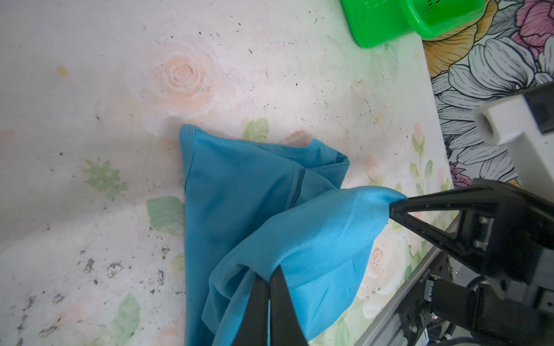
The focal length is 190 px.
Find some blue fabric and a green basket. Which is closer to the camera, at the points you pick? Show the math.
Blue fabric: at (233, 196), depth ≈ 19.5 cm
Green basket: at (381, 20), depth ≈ 28.1 cm
Comparison: 19.5 < 28.1
Answer: blue fabric
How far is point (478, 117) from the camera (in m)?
0.17
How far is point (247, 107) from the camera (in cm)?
22.6
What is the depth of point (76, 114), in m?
0.15
